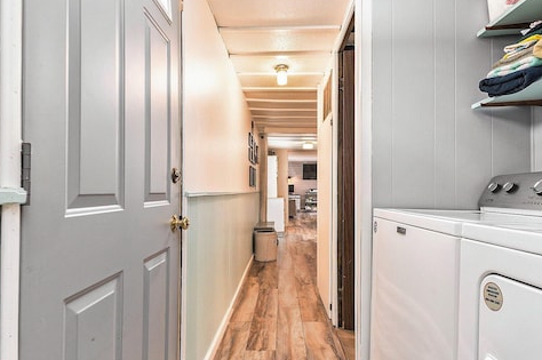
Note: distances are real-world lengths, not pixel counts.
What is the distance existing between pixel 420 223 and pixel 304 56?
208 cm

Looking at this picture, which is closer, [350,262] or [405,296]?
[405,296]

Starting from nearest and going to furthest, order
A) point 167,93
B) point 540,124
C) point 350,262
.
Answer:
point 167,93 → point 540,124 → point 350,262

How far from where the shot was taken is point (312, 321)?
2336 millimetres

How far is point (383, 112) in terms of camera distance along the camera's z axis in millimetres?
1550

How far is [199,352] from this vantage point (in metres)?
1.58

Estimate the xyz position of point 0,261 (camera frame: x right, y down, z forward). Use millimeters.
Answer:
(-462, 139, 498)

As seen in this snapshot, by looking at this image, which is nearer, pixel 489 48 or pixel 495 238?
pixel 495 238

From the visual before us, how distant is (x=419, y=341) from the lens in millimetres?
995

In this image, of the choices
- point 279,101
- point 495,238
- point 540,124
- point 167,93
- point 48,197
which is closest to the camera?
point 48,197

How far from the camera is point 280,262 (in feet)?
14.1

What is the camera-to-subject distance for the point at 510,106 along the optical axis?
1.48 m

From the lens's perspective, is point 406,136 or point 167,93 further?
point 406,136

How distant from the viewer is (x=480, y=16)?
154cm

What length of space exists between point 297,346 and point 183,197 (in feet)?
4.35

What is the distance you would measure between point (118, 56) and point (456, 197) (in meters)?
1.61

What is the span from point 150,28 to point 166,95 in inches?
9.5

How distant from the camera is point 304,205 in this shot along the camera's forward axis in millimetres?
12912

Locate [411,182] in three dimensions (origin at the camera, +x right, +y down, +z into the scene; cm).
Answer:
(73, 1, 154)

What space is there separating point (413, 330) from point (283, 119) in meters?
4.34

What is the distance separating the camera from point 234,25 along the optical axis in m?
2.16

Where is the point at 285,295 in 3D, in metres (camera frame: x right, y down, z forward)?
(0.14, 1.15, 2.93)

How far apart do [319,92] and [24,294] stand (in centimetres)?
311
